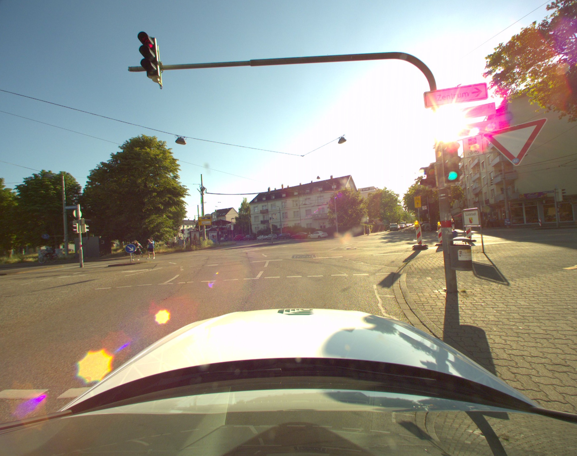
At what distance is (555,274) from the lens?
4.99 metres

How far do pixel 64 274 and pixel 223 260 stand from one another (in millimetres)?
8661

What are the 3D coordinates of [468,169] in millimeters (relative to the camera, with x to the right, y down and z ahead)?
(40320, -12842, 49443)

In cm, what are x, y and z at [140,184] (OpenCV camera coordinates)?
(-1778, -480, 2517)

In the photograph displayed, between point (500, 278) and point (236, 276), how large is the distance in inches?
287

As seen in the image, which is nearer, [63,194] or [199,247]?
[199,247]

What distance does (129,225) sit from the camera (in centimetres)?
2875

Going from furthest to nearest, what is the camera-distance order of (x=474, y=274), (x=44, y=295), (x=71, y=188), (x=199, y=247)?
(x=71, y=188) → (x=199, y=247) → (x=44, y=295) → (x=474, y=274)

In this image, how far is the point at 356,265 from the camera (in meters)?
8.31

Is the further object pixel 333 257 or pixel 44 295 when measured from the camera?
pixel 333 257

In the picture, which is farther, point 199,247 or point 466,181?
point 466,181

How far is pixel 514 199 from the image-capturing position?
2967 centimetres

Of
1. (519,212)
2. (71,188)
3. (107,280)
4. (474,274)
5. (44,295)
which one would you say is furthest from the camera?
(71,188)

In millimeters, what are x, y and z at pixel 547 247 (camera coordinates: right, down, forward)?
(10105, 829, 8554)

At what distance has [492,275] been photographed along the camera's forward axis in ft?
18.0

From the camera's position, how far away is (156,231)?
94.4 ft

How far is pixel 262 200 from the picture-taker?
254 ft

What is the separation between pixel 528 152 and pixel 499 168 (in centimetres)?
4032

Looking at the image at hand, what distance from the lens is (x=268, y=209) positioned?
76032mm

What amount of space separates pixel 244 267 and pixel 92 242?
29.0m

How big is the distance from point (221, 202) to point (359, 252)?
2389 cm

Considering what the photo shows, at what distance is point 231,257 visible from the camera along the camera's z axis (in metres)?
13.5

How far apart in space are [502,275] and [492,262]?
73.1 inches
